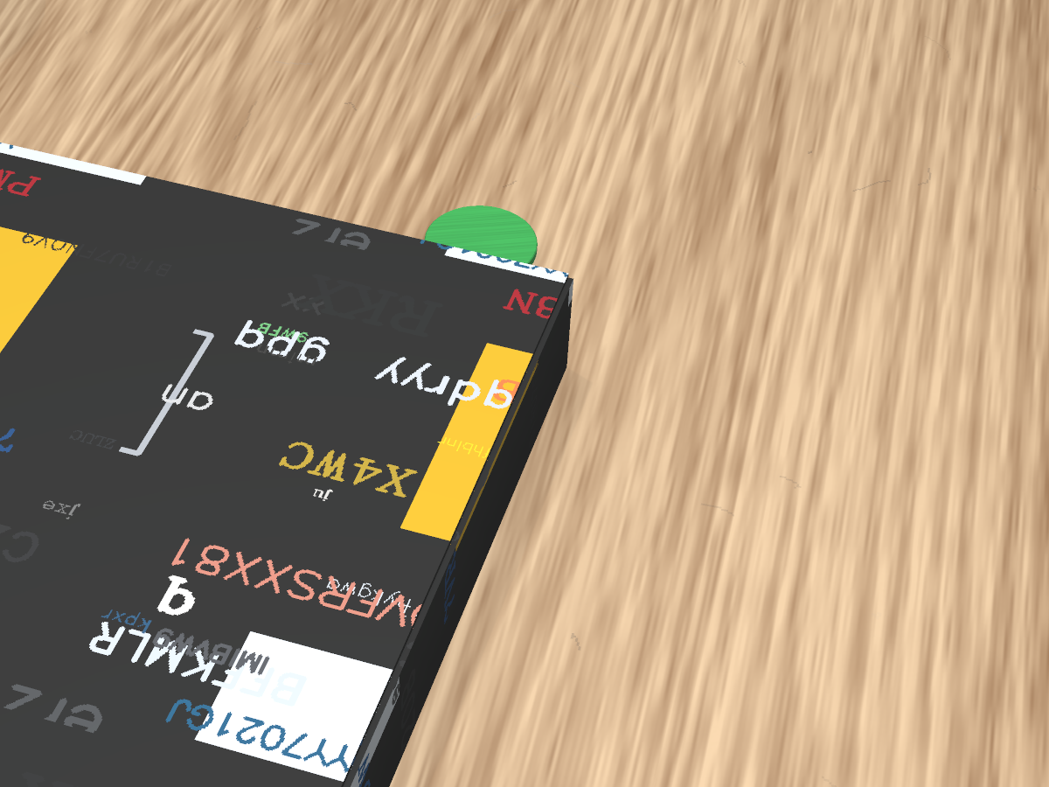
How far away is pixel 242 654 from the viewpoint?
0.307m

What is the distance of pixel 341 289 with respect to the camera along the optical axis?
367 millimetres

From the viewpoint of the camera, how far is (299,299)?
1.196ft

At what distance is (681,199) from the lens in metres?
0.426

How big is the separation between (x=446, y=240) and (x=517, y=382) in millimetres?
67

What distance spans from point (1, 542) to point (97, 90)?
15.2 cm

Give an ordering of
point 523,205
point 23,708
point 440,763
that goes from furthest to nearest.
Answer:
point 523,205
point 440,763
point 23,708

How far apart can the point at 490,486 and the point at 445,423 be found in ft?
0.043

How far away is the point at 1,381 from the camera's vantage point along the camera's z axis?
0.347 metres

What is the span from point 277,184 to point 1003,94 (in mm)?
163

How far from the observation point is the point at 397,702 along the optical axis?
0.310 metres

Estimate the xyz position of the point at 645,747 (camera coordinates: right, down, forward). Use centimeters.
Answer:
(1.9, 5.6, 32.7)

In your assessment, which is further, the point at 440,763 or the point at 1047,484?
the point at 1047,484

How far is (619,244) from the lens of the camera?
0.415m

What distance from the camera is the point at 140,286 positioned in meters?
0.365

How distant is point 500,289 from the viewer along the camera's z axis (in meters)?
0.368

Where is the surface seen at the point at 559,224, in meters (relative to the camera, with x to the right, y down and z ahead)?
(0.007, -0.034, 0.419)

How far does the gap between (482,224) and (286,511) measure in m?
0.105

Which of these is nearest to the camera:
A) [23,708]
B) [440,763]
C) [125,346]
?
[23,708]

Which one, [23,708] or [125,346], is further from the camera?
[125,346]

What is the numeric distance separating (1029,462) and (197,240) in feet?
0.516

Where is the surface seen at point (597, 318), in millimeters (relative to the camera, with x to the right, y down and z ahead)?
(14, -14, 399)

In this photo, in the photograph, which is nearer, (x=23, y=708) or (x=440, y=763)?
(x=23, y=708)
